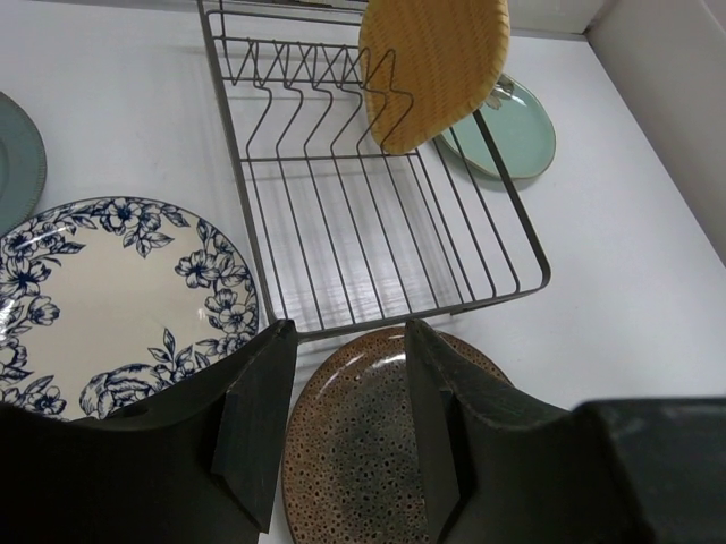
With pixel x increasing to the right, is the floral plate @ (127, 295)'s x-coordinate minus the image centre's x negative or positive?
Negative
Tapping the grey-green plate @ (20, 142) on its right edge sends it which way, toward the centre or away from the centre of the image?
Away from the centre
